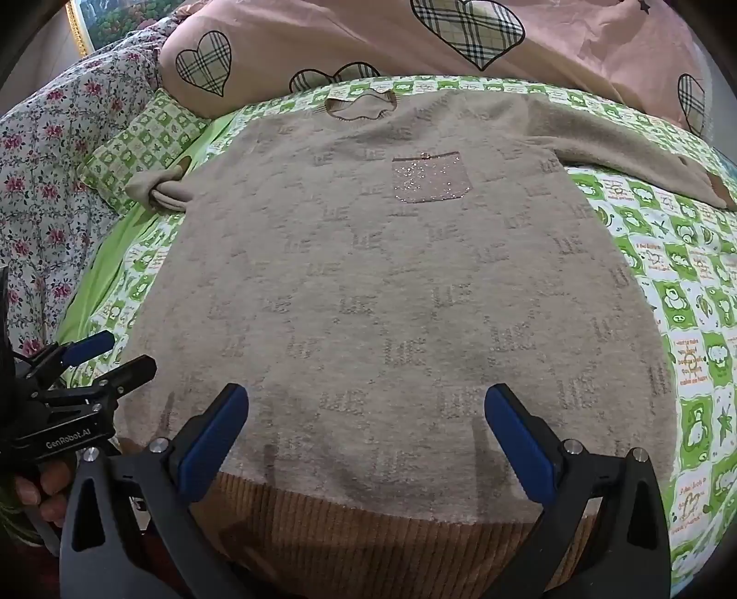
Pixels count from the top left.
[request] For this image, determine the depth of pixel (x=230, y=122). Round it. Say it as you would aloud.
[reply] Forty-seven centimetres.
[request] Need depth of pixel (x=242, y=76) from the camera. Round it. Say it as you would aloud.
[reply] Forty-two centimetres.
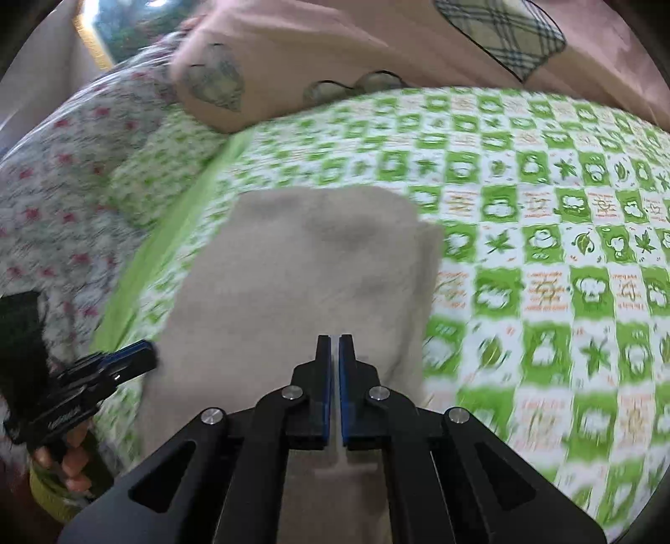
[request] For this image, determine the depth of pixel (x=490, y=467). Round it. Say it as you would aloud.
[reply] Five centimetres.
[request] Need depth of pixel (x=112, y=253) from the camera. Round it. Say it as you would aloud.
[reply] Forty-six centimetres.
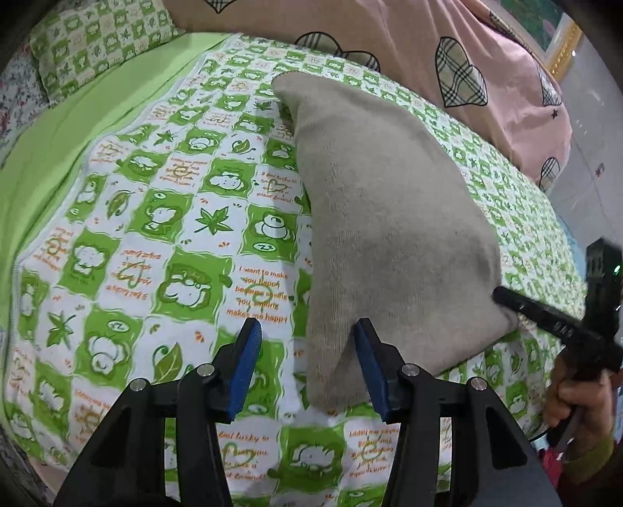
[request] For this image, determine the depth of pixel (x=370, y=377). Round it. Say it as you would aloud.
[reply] Nine centimetres.
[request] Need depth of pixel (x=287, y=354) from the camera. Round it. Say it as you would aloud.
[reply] Thirteen centimetres.
